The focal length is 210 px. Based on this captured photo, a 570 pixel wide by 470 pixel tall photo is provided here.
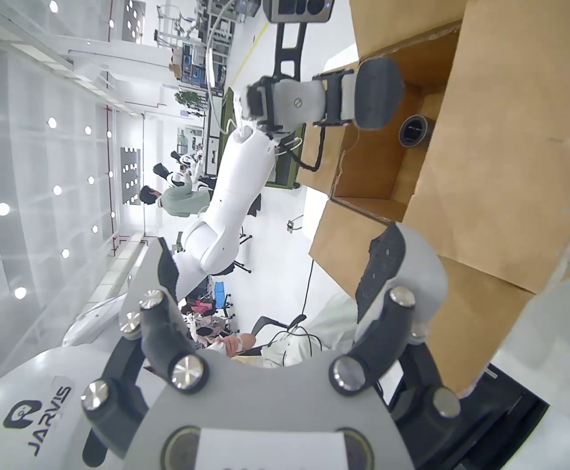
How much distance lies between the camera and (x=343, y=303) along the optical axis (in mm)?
824

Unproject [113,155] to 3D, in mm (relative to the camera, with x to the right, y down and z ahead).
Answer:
(-4609, -2068, 5762)

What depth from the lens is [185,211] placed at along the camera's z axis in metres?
2.771

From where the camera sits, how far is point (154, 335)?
66 millimetres

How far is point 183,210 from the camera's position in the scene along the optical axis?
2.765 m

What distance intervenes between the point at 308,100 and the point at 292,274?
2.008 m

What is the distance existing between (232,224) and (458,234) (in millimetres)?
355

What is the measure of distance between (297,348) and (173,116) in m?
6.742

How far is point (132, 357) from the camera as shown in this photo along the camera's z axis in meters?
0.071

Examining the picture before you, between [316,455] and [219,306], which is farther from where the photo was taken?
[219,306]

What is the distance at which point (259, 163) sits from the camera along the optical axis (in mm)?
370

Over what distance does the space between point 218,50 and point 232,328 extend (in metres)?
6.080

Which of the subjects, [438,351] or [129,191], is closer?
[438,351]

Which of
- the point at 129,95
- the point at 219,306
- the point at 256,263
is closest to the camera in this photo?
the point at 256,263

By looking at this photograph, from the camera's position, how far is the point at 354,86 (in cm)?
19.0

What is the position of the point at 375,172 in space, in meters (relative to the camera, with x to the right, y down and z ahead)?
(0.199, -0.115, 0.423)

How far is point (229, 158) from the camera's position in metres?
0.382

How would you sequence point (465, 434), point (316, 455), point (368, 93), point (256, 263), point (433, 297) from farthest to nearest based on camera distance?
point (256, 263)
point (465, 434)
point (368, 93)
point (433, 297)
point (316, 455)

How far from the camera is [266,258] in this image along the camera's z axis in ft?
9.088

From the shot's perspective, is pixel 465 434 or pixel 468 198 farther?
pixel 465 434

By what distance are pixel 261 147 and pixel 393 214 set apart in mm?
250

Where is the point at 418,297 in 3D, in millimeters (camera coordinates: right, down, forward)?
(51, 25, 73)

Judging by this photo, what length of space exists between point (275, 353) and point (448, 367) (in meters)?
0.944
